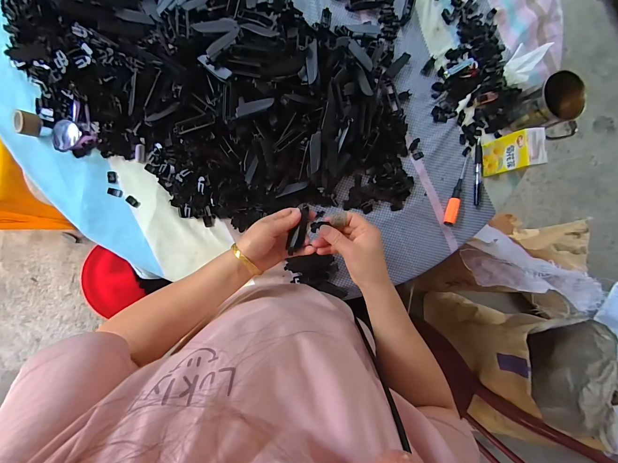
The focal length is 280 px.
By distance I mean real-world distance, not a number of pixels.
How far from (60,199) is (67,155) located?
0.078 meters

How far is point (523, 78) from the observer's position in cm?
56.3

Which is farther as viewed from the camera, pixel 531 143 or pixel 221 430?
pixel 531 143

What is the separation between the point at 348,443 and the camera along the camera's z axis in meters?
0.216

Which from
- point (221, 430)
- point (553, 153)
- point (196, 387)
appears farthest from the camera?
point (553, 153)

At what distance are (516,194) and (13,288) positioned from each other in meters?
2.475

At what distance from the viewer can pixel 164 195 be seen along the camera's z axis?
1.686 ft

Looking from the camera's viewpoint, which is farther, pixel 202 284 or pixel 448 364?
pixel 448 364

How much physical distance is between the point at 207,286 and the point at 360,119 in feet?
1.259

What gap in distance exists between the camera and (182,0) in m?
0.483

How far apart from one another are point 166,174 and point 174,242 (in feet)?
0.403

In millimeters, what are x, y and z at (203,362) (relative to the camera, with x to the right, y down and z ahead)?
(-89, 111, 240)

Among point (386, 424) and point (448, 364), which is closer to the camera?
point (386, 424)

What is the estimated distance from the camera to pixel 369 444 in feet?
0.709

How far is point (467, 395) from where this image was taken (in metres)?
0.992

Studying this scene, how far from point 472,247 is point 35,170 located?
101.2 centimetres

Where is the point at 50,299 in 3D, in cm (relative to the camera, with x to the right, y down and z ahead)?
(-116.1, 30.6, 127.6)

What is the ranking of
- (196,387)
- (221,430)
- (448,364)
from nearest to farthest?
(221,430) → (196,387) → (448,364)

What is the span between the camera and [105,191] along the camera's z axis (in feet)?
1.665

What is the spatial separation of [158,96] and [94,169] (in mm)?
177

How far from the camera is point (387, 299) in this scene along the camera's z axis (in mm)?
376

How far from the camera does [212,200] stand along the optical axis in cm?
51.2

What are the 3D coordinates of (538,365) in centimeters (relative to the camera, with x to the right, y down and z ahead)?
(87.0, 51.0, 107.8)
